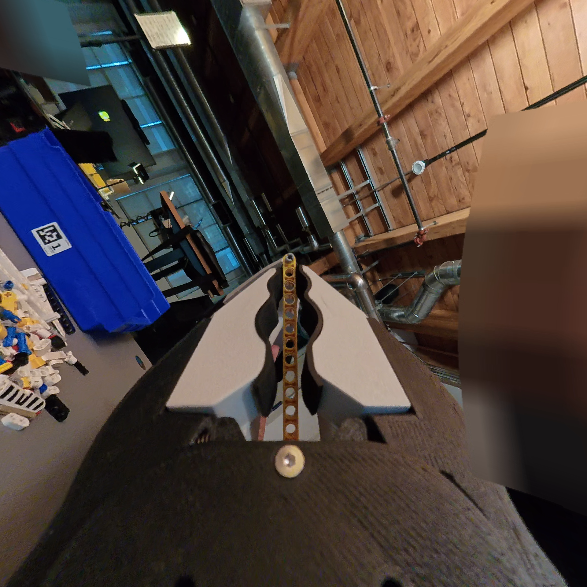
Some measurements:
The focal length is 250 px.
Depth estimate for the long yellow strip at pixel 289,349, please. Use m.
0.134 metres.
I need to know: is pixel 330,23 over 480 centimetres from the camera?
No.
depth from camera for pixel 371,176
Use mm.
3027 millimetres.
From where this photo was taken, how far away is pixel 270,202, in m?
4.743 metres.
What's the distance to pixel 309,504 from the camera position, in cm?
4.4 centimetres.
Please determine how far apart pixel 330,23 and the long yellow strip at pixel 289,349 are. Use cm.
373.0 centimetres.
